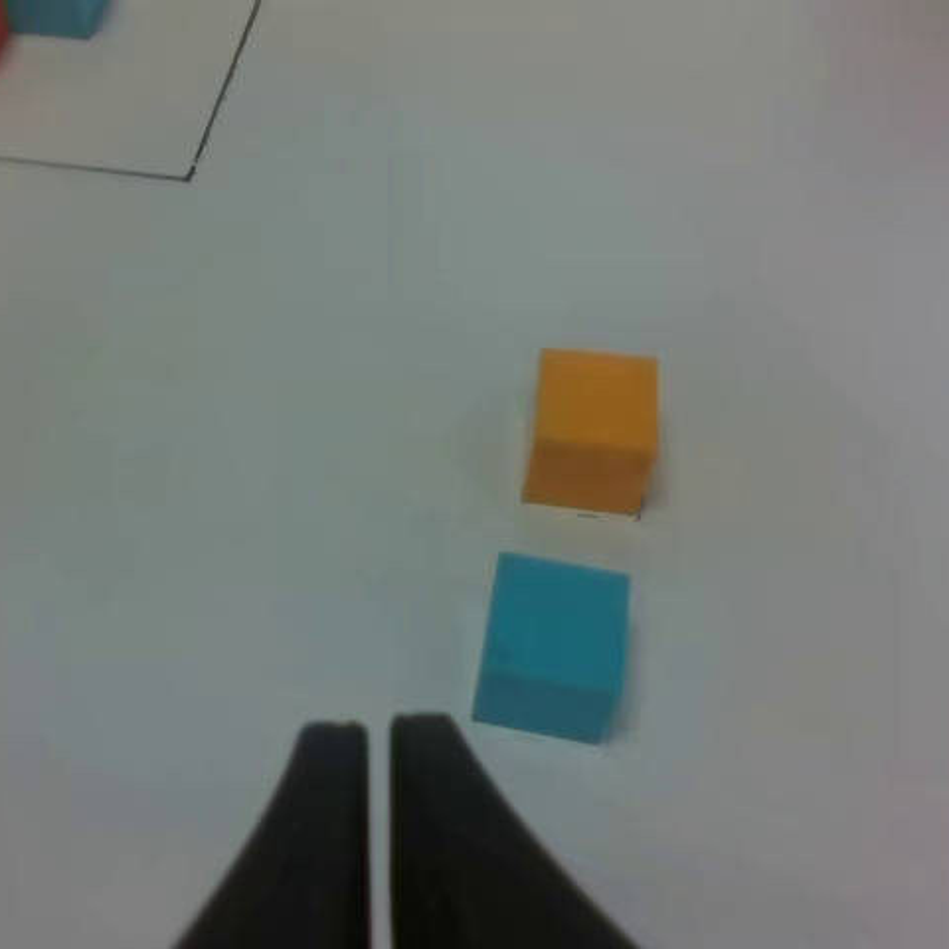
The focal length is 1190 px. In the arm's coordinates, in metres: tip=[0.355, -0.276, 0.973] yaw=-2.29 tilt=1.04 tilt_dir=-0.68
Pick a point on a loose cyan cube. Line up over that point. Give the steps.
Loose cyan cube: pixel (552, 645)
Spot straight below the gripper: below the picture
Error right in the picture ~ 0.050 m
Error up in the picture ~ 0.126 m
Picture right, in the arm's axes = (cos(yaw), sin(yaw)) = (cos(-2.29), sin(-2.29)) = (-0.659, -0.752)
Picture up, in the arm's axes = (-sin(yaw), cos(yaw)) = (0.752, -0.659)
Move = error right * picture right + error up * picture up = 0.050 * (-0.659, -0.752) + 0.126 * (0.752, -0.659) = (0.062, -0.121) m
New position = tip + move = (0.355, -0.276) + (0.062, -0.121) = (0.417, -0.397) m
Distance to move = sqrt(0.062**2 + (-0.121)**2) = 0.136 m
Lined up already (within 0.02 m)? 0.136 >= 0.02, so no
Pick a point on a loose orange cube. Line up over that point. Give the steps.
Loose orange cube: pixel (596, 424)
Spot straight below the gripper: below the picture
Error right in the picture ~ 0.074 m
Error up in the picture ~ 0.207 m
Picture right, in the arm's axes = (cos(yaw), sin(yaw)) = (cos(-2.29), sin(-2.29)) = (-0.659, -0.752)
Picture up, in the arm's axes = (-sin(yaw), cos(yaw)) = (0.752, -0.659)
Move = error right * picture right + error up * picture up = 0.074 * (-0.659, -0.752) + 0.207 * (0.752, -0.659) = (0.107, -0.192) m
New position = tip + move = (0.355, -0.276) + (0.107, -0.192) = (0.462, -0.468) m
Distance to move = sqrt(0.107**2 + (-0.192)**2) = 0.220 m
Lined up already (within 0.02 m)? 0.220 >= 0.02, so no
